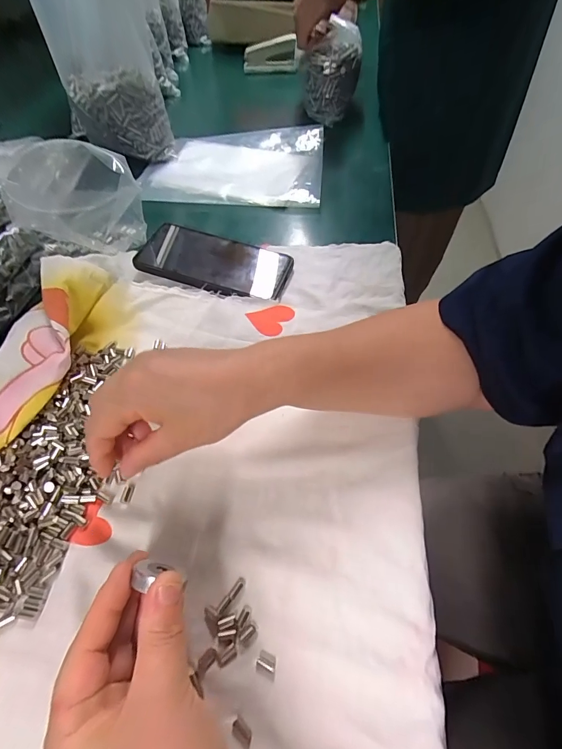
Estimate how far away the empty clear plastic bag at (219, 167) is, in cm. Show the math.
Edge pixels: (137, 179), (322, 178)
Physical span ≈ 26.6 cm
Apparent span = √((322 − 137)² + (179 − 178)²) = 185 px
Focal length ≈ 390 px
Distance from the camera = focal length × physical span ÷ apparent span = 390 × 26.6 ÷ 185 = 56.1 cm
